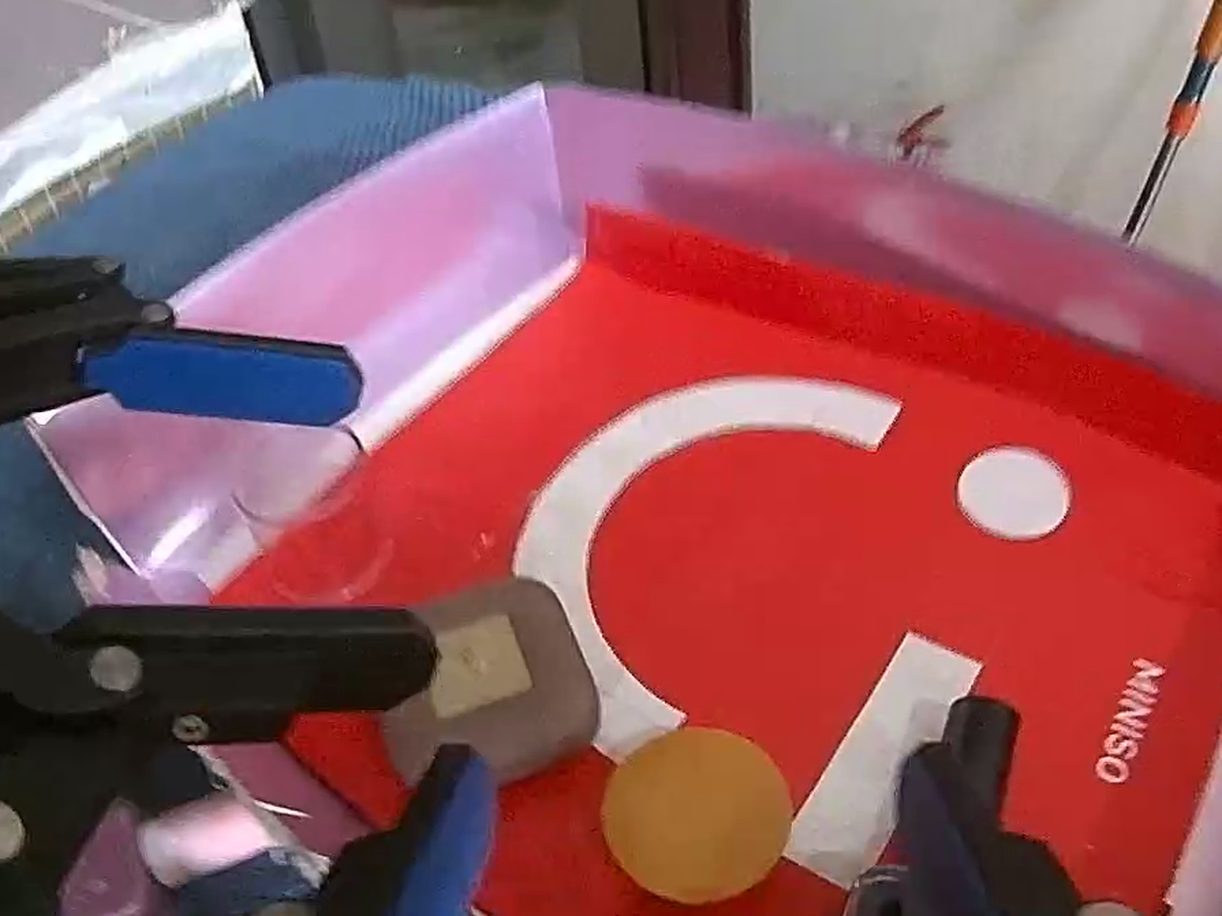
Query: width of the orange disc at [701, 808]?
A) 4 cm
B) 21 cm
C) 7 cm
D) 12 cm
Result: A
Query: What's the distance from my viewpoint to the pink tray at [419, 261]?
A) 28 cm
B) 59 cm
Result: A
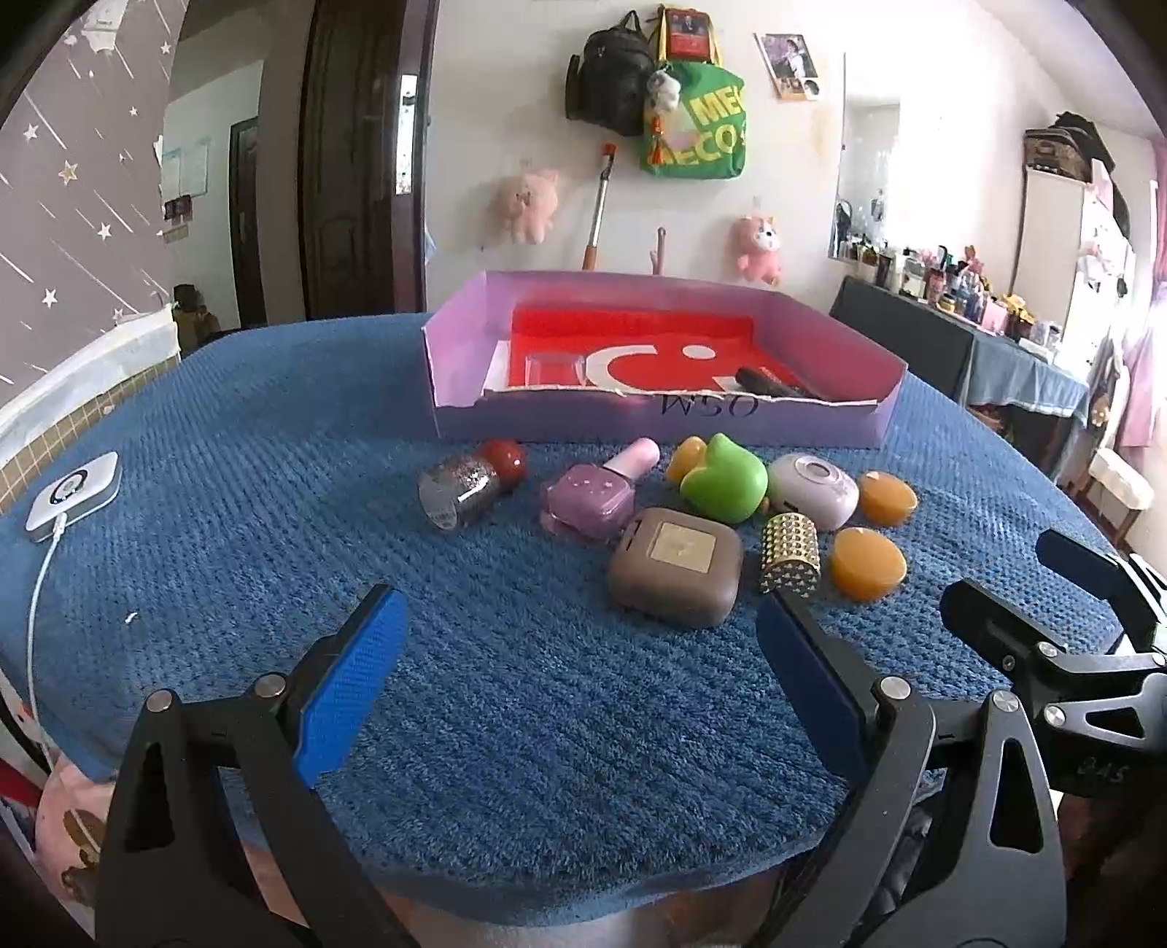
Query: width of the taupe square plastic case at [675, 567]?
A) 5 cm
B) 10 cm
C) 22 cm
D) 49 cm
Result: A
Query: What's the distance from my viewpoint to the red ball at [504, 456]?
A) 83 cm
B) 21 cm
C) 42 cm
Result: B
